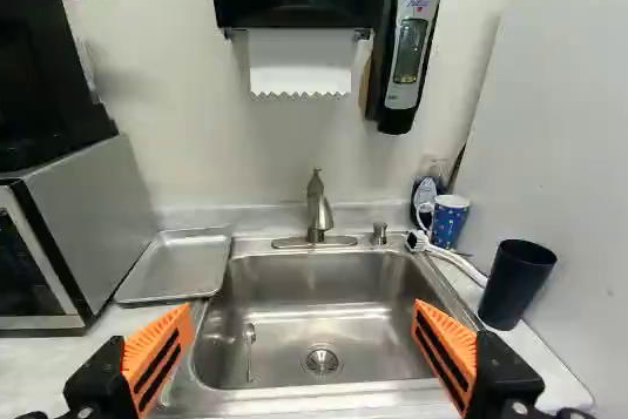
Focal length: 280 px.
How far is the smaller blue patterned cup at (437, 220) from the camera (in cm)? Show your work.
True size ≈ 13.5 cm
Endpoints: (430, 240), (448, 195)
Size in the image = √((448 − 430)² + (240 − 195)²) = 48 px
Depth = focal length × true size ÷ size in the image = 280 × 13.5 ÷ 48 = 78.8 cm
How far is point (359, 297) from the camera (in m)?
0.877
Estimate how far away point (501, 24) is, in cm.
63.2
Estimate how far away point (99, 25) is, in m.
0.624
